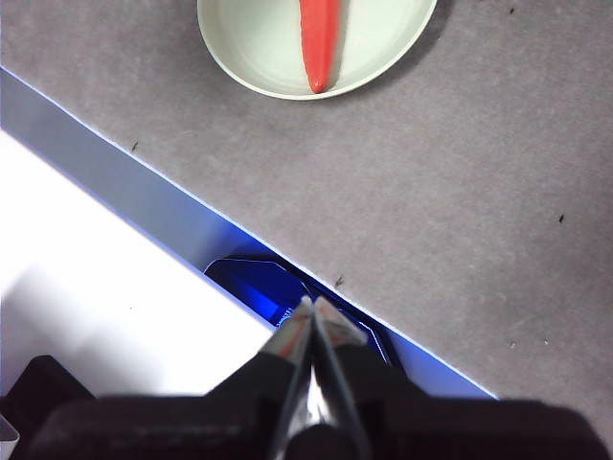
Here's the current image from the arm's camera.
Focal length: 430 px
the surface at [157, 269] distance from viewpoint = 36 centimetres
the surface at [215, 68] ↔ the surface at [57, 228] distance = 20 centimetres
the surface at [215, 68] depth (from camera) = 38 centimetres
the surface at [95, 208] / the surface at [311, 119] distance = 20 centimetres
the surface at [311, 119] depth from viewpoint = 36 centimetres
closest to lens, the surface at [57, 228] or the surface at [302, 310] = The surface at [302, 310]
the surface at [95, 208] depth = 38 centimetres
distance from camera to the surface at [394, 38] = 34 centimetres
